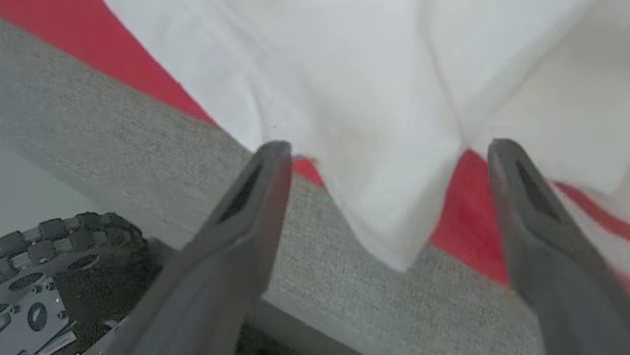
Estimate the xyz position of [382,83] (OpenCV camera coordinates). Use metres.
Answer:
(0.015, -0.021, 0.110)

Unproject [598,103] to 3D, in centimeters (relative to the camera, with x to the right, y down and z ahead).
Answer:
(5.7, -1.4, 9.3)

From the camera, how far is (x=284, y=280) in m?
0.188

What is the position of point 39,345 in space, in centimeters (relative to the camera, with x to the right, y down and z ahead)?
(-23.0, 13.9, 49.1)

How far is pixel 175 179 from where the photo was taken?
20.6 centimetres

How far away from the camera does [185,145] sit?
19.8 cm

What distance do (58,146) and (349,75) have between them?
0.576ft

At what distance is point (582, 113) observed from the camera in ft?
0.309

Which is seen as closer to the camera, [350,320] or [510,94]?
[510,94]

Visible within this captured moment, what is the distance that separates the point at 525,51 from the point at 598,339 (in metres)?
0.054

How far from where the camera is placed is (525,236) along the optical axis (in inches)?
3.07

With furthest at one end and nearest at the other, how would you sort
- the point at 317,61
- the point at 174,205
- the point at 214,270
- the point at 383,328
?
1. the point at 174,205
2. the point at 383,328
3. the point at 317,61
4. the point at 214,270

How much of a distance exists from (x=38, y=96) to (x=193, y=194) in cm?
9.4

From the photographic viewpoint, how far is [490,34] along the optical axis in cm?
9.5

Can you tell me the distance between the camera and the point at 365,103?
0.113m

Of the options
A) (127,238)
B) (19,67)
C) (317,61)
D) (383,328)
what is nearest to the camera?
(317,61)

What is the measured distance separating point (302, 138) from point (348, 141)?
0.041 feet

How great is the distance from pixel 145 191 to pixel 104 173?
0.024 metres

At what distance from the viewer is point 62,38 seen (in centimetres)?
21.7

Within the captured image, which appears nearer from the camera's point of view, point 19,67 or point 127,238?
point 19,67

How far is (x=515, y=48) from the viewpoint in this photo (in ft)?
0.304

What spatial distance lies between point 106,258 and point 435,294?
0.440 meters

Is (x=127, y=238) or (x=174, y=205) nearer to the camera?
(x=174, y=205)
